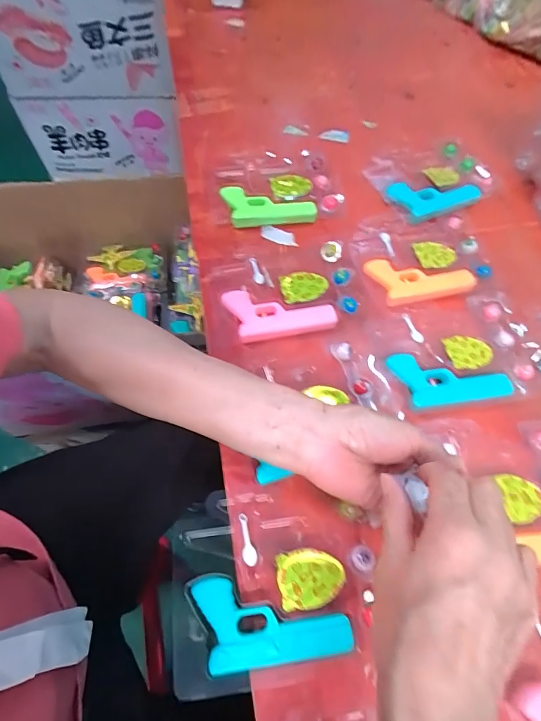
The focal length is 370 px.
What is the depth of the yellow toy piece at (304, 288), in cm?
42.6
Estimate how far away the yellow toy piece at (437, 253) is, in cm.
45.5
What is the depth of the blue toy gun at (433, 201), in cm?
49.9
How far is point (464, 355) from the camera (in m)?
0.39
